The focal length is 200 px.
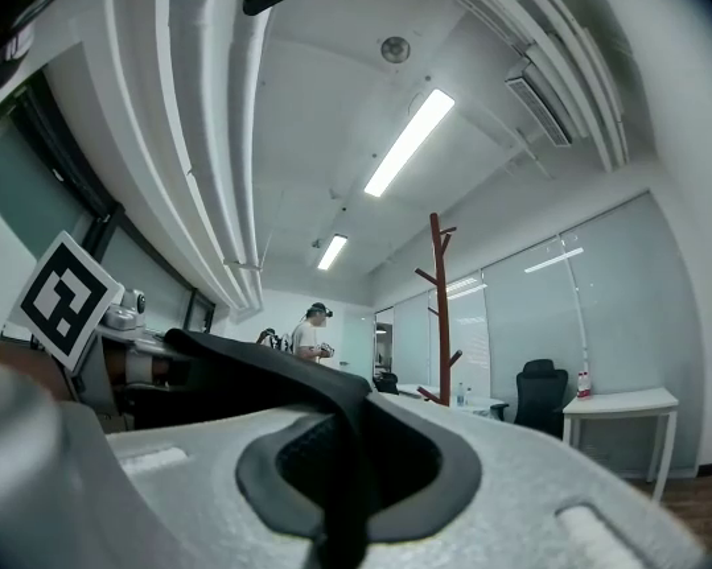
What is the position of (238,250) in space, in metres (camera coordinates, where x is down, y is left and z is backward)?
(-0.349, 1.164, -1.816)

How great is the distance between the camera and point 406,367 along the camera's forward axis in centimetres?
350.2

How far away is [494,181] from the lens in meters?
2.402

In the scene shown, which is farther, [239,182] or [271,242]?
[271,242]

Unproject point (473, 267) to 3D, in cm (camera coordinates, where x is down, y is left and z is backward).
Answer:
(-26.1, -167.9, -260.2)

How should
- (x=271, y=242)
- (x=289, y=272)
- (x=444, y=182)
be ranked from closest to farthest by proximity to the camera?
(x=444, y=182), (x=271, y=242), (x=289, y=272)

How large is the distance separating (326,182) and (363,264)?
8.177 ft

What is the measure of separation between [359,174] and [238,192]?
188.0cm

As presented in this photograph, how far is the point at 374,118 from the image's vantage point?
1782mm

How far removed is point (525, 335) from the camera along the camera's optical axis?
173.9 centimetres

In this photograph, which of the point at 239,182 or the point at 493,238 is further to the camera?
the point at 493,238

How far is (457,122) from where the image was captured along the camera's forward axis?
1682 mm

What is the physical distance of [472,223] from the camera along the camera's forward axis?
2736 millimetres

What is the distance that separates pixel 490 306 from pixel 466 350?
67.4 cm

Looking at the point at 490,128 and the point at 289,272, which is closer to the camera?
the point at 490,128

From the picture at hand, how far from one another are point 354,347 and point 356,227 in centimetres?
285.9

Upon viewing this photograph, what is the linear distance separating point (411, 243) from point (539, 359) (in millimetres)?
3187

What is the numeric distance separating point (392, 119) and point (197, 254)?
2.425 meters

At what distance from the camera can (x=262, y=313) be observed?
422.4 centimetres

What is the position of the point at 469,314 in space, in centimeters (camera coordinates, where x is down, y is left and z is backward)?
(40.9, -157.1, -250.6)

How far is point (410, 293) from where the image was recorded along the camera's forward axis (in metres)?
3.864

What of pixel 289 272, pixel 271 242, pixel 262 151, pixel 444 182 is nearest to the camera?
pixel 262 151

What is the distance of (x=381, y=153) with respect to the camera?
217.8 centimetres
